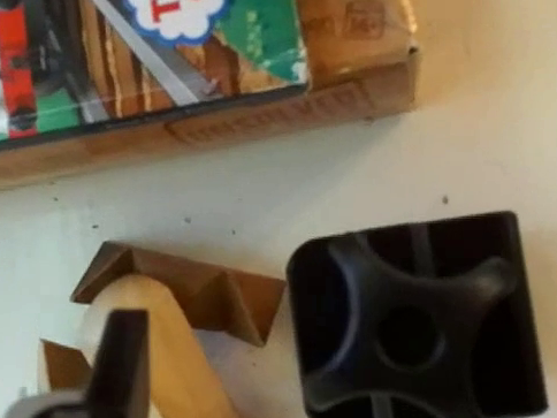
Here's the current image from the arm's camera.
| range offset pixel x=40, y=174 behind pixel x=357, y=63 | 0.043m. |
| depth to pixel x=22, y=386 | 0.280m. |
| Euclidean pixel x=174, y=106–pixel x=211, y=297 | 0.066m. |
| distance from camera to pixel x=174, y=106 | 0.218m. |
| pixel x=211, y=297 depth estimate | 0.256m. |
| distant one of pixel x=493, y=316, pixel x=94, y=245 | Pixel x=94, y=245. |
